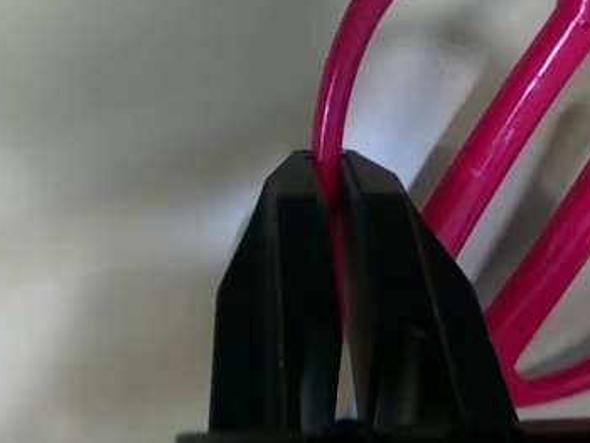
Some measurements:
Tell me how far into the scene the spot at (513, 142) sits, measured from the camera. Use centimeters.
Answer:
about 13.1 centimeters
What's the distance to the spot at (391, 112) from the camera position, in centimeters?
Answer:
about 15.4 centimeters
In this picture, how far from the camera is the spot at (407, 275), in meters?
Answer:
about 0.093 meters
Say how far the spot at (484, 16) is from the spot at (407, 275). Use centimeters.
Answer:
about 9.0 centimeters
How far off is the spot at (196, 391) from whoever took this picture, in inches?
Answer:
about 5.8 inches
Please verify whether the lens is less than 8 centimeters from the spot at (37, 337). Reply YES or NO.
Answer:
NO
